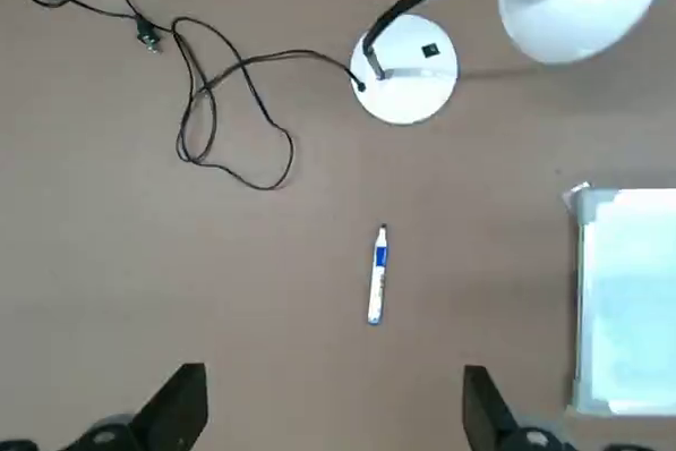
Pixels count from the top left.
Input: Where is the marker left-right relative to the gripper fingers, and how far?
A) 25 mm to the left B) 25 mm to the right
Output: B)
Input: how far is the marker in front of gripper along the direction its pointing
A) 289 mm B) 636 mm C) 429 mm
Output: C)
